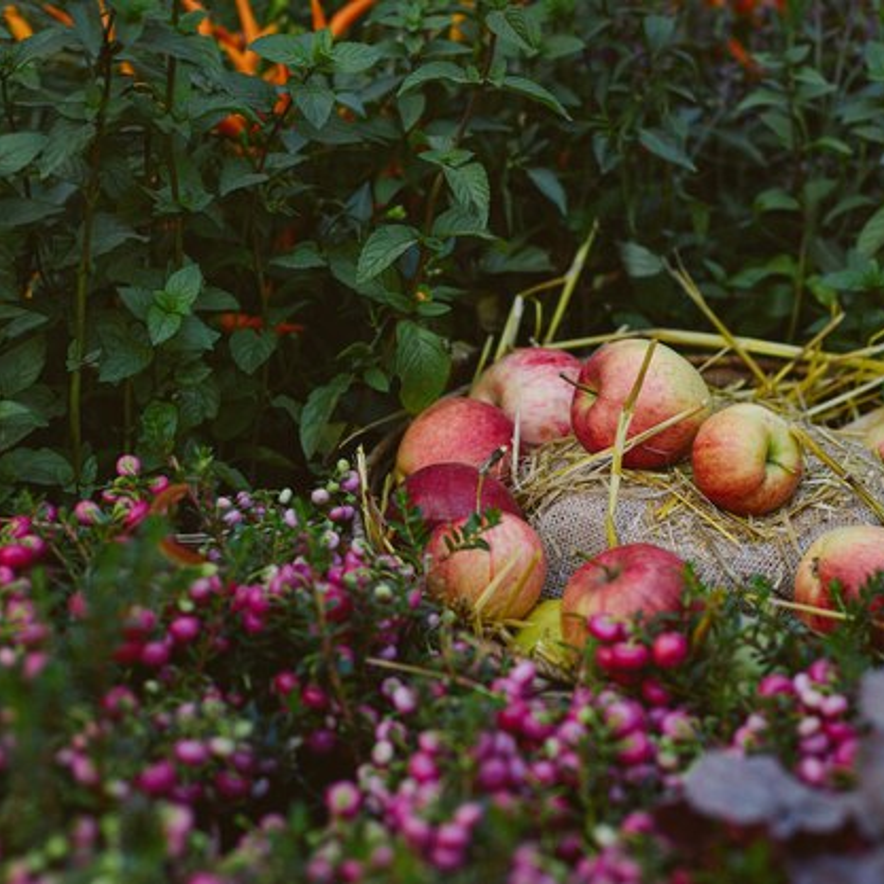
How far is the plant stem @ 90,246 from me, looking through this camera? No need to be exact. ~1.1 meters
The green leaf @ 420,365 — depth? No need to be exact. ~1.2 meters
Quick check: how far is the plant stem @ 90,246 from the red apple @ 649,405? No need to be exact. ~0.3 meters
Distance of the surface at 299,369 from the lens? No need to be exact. ~1.3 meters
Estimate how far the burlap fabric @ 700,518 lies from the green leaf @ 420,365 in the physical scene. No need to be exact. ~0.2 meters
